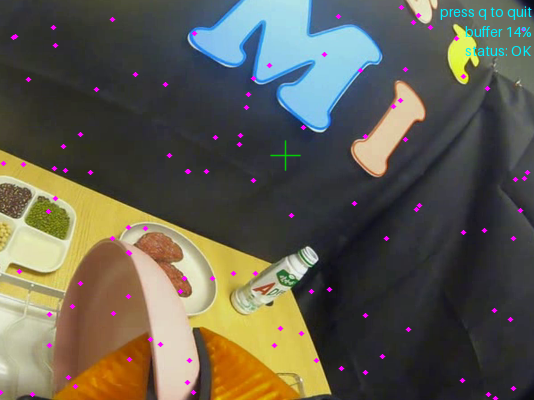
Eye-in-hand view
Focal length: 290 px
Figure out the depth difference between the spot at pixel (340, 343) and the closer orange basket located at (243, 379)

About 753 millimeters.

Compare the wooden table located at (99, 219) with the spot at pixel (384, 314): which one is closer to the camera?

The wooden table located at (99, 219), I think.

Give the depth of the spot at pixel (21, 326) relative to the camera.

It's roughly 201 millimeters from the lens.

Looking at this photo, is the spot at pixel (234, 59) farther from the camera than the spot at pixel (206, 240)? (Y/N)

N.

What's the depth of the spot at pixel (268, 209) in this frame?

That's 723 millimeters.

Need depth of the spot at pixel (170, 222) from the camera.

I'd say 633 millimeters.

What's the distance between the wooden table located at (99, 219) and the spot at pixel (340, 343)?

Straight line: 841 millimeters.

